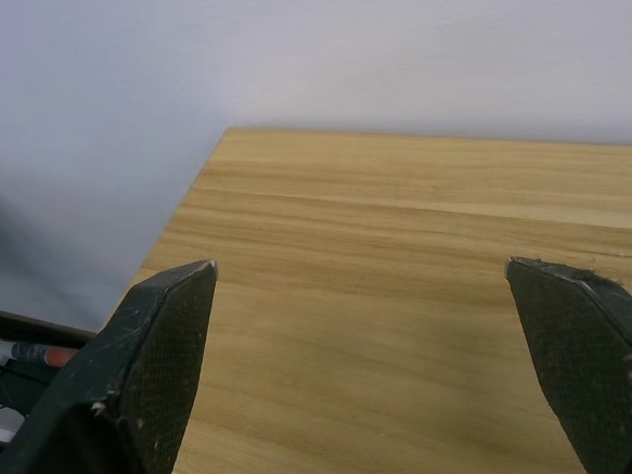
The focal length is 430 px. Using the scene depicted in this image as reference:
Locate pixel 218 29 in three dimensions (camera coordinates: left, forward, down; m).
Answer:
(0.054, 0.238, -0.115)

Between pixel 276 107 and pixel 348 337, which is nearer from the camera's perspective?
pixel 348 337

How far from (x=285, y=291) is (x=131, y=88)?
19.0cm

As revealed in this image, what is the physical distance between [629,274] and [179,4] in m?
0.249

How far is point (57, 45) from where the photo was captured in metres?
0.272

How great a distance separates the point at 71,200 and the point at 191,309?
390 mm

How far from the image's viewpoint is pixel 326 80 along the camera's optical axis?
247mm

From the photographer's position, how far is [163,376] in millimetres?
69

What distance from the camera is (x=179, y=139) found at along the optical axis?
1.019 ft

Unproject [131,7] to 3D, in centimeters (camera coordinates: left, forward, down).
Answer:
(10.3, 24.0, -12.8)

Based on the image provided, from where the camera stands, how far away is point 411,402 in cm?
14.1

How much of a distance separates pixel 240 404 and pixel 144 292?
0.306 feet

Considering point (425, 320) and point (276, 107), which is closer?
point (425, 320)

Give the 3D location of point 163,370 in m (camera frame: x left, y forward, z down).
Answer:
(0.024, 0.069, 0.021)

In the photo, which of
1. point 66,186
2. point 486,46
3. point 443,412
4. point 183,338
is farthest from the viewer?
point 66,186

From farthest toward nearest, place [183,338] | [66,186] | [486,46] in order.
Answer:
[66,186] > [486,46] > [183,338]

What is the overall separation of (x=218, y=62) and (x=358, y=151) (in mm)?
99

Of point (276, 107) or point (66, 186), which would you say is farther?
point (66, 186)

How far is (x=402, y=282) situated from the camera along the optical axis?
17.5cm

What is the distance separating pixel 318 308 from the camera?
177mm

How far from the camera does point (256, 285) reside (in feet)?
0.635

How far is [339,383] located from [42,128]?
31.8cm

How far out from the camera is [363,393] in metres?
0.147
